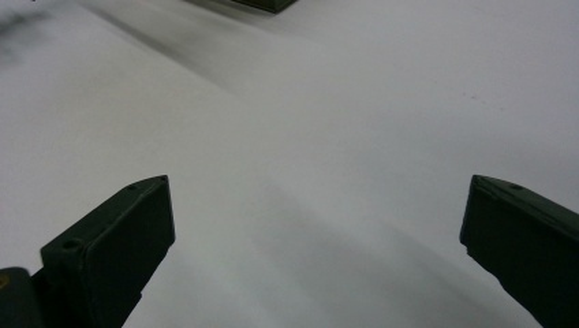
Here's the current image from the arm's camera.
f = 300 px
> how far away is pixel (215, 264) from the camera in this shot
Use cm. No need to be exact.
13 centimeters
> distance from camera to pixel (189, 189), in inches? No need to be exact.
6 inches
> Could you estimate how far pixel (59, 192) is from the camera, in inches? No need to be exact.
7 inches
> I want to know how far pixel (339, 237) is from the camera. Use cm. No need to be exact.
13 centimeters
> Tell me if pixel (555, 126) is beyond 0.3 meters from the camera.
nope
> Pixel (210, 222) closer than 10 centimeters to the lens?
nope
